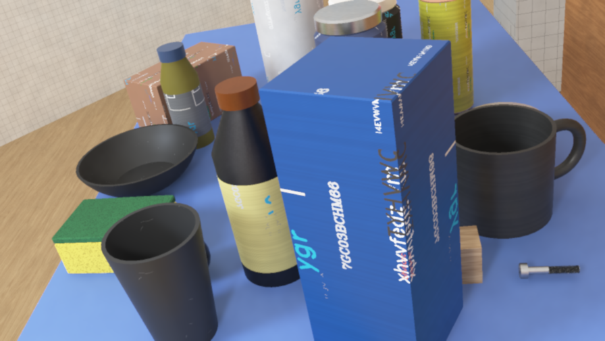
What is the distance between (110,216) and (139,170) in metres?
0.152

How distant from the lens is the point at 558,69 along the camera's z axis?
2.212 metres

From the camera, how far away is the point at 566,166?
0.514 m

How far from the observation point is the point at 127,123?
2695 millimetres

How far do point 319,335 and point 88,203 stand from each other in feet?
0.906

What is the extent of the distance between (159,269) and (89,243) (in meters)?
0.161

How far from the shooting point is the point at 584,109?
108.1 centimetres

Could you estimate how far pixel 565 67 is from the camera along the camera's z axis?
1146 millimetres

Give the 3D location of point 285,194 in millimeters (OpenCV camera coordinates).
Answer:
(-9, 14, 350)

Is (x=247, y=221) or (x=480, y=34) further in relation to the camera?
(x=480, y=34)

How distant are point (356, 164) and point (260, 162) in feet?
0.429

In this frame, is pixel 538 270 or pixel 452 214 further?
pixel 538 270

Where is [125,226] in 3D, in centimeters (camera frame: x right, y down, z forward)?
(-12.5, 4.0, 43.1)

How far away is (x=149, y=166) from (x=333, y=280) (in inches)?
14.98

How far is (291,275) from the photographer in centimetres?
48.1

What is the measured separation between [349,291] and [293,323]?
0.096 meters

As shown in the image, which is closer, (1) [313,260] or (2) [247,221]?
(1) [313,260]

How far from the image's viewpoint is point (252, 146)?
1.398ft

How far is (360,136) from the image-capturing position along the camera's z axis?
298mm

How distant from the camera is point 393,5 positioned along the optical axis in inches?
25.13

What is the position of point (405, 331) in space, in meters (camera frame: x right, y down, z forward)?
(0.060, 0.094, 0.357)

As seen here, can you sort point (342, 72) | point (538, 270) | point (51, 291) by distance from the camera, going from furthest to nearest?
point (51, 291) → point (538, 270) → point (342, 72)

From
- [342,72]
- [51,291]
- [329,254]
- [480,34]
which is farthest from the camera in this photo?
[480,34]
